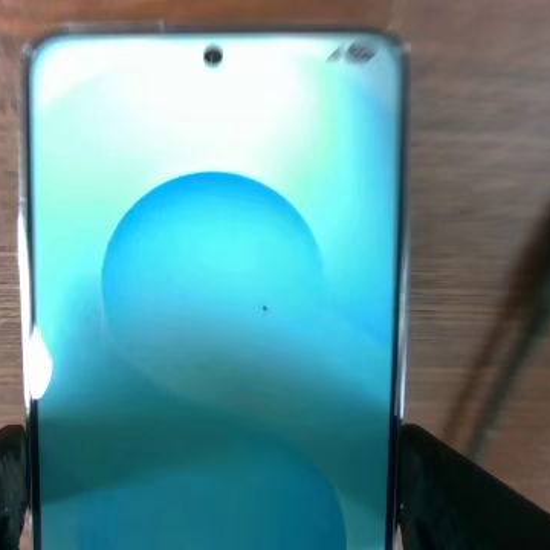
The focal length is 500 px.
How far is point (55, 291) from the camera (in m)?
0.09
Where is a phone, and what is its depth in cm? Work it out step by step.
Location: (213, 219)
Edge pixels: (23, 289), (405, 289)
Size in pixels = 405 - 23 = 382 px
Physical size: about 6.8 cm
Depth = focal length * physical size / size in pixels = 500 * 6.8 / 382 = 8.9 cm
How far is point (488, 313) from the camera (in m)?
0.14
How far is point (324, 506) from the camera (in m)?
0.09
